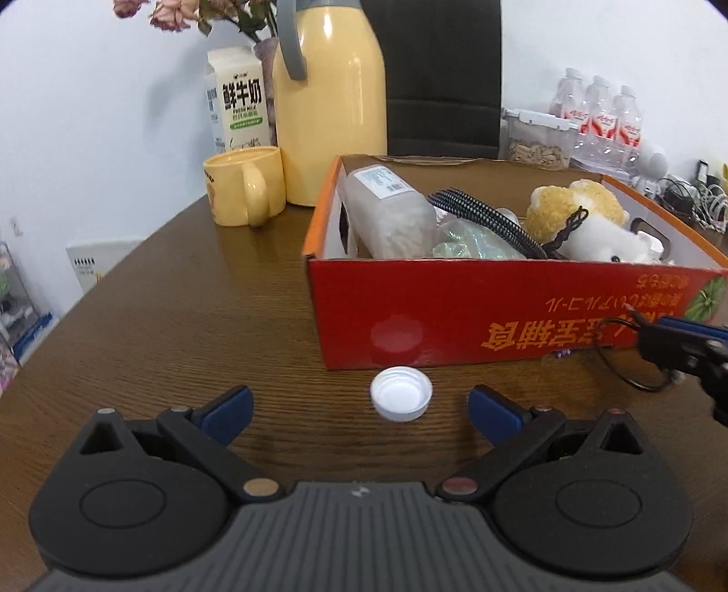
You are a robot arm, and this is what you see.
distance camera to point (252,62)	380 mm
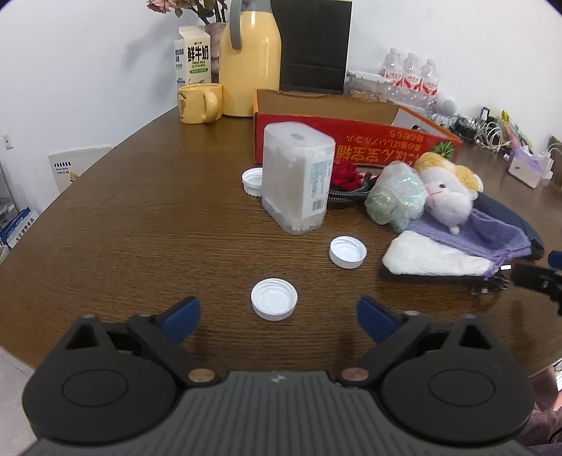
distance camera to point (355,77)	563 mm
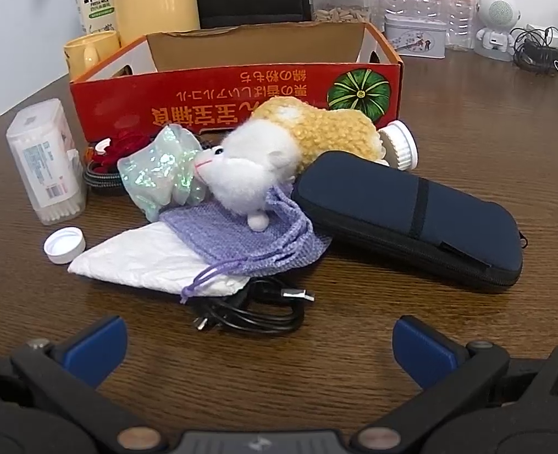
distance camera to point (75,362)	93 mm
